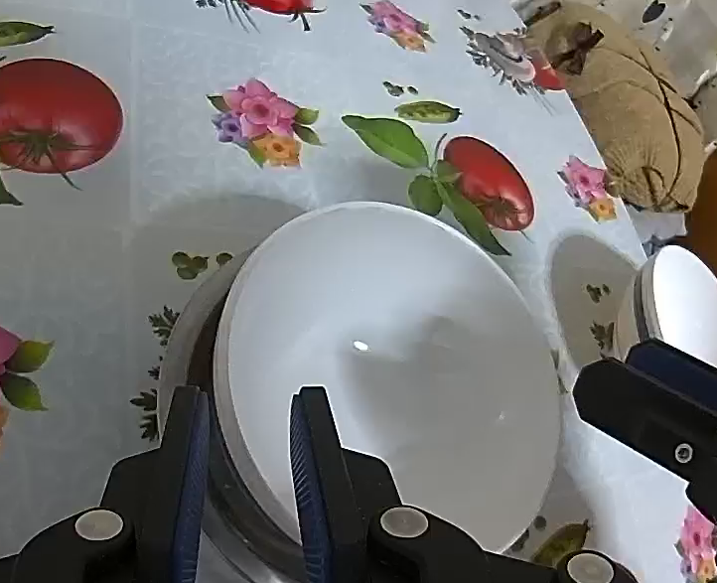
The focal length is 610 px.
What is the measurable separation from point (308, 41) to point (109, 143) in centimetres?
15.2

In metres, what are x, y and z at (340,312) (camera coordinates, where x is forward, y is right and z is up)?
(0.178, -0.005, -0.006)

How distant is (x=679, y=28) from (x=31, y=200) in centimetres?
95.8

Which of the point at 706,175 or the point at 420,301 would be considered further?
the point at 706,175

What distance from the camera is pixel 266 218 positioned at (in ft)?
0.848

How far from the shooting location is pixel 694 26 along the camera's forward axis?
788mm

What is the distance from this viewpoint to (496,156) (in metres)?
0.372

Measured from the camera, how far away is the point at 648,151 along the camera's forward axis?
2.090 ft

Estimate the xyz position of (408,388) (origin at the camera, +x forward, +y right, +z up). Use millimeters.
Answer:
(185, 16, -30)

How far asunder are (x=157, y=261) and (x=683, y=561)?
33.1cm

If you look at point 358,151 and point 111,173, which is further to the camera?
point 358,151

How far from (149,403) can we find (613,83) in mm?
637

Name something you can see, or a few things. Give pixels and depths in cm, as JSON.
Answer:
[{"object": "glossy white ceramic bowl", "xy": [387, 370], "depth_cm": 18.7}]

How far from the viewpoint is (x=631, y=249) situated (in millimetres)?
402

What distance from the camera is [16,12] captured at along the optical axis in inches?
9.47

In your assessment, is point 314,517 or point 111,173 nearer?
point 314,517

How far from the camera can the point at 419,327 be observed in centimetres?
18.8

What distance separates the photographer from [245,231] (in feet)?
0.817
